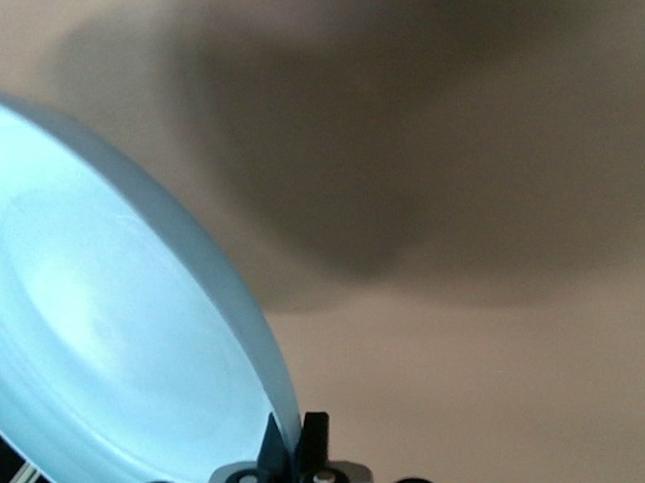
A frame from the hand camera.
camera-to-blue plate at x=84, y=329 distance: 20 centimetres.
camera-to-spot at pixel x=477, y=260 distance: 24 centimetres.
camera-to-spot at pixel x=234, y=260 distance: 32 centimetres.
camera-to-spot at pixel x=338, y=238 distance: 27 centimetres.
